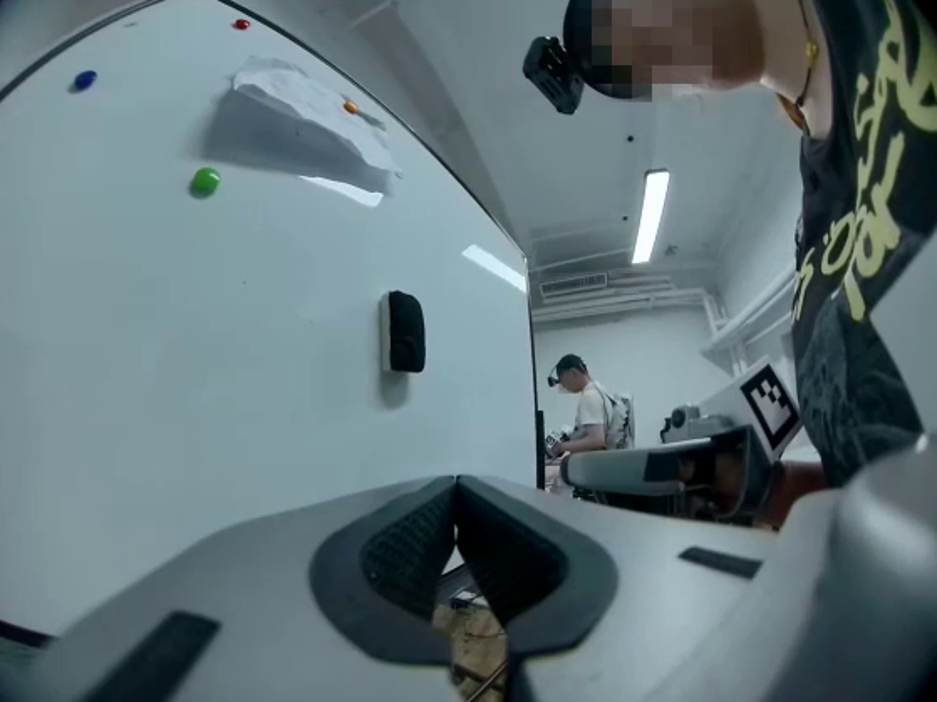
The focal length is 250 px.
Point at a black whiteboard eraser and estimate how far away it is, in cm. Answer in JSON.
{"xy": [401, 310], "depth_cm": 31.8}
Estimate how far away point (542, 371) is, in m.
4.033
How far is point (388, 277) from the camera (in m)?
0.354
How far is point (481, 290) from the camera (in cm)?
57.3
